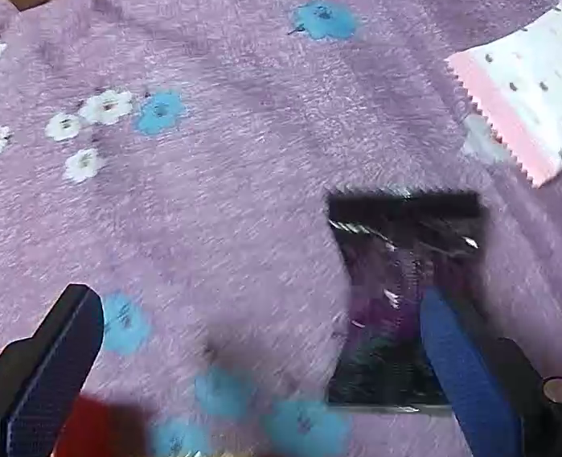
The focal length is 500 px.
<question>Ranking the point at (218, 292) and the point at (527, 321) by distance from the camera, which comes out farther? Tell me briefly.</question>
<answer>The point at (218, 292).</answer>
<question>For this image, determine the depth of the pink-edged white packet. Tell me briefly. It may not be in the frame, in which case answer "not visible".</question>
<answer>Approximately 5.3 in.</answer>
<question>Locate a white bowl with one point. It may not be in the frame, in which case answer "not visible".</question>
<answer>not visible</answer>
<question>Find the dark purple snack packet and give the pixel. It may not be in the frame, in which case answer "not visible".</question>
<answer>(402, 273)</answer>
